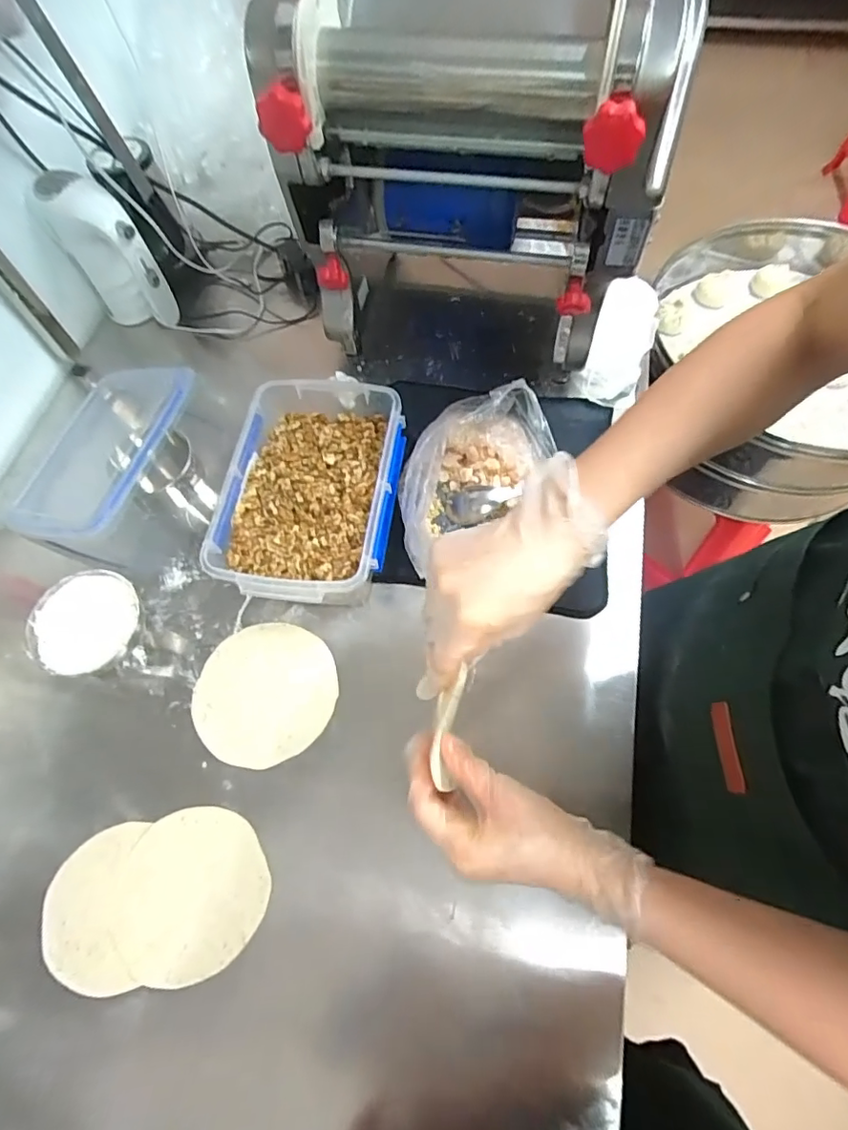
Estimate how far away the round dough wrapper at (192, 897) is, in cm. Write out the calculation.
Edge pixels: (192, 807), (191, 986)
True size ≈ 16.2 cm
Size in pixels = √((192 - 191)² + (986 - 807)²) = 179 px
Focal length ≈ 530 px
Distance from the camera = focal length × true size / size in pixels = 530 × 16.2 / 179 = 48.0 cm
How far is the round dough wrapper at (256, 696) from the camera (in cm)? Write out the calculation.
Edge pixels: (191, 696), (338, 696)
True size ≈ 15.3 cm
Size in pixels = 338 - 191 = 147 px
Distance from the camera = focal length × true size / size in pixels = 530 × 15.3 / 147 = 55.2 cm
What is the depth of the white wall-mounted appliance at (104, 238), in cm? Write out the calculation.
Edge pixels: (51, 170), (169, 327)
True size ≈ 26.6 cm
Size in pixels = √((169 - 51)² + (327 - 170)²) = 196 px
Distance from the camera = focal length × true size / size in pixels = 530 × 26.6 / 196 = 71.9 cm
